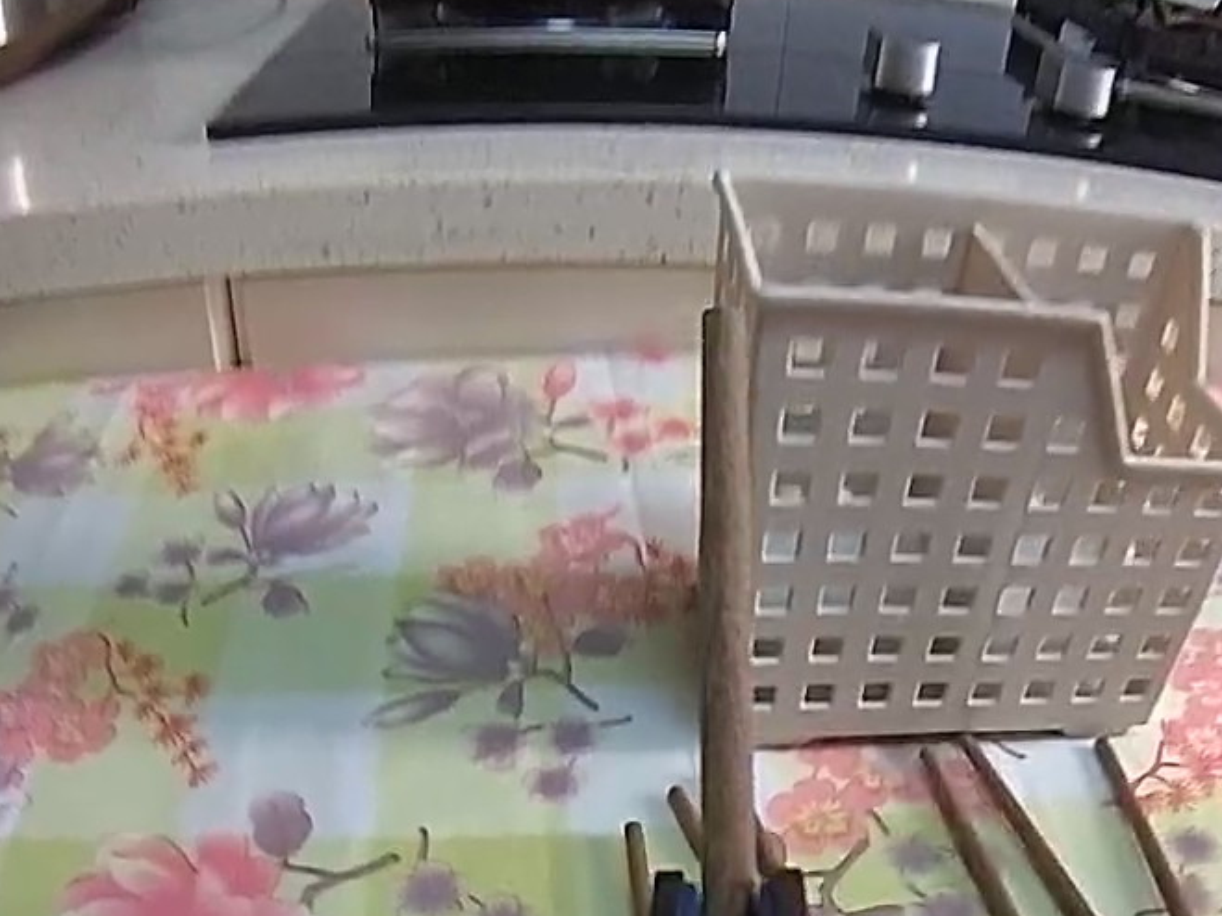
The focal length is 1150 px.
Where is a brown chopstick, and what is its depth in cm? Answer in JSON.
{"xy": [1152, 852], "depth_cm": 31.3}
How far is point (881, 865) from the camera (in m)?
0.309
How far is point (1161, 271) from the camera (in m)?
0.322
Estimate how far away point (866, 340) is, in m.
0.248
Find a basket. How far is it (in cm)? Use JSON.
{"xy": [1007, 484], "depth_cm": 27.9}
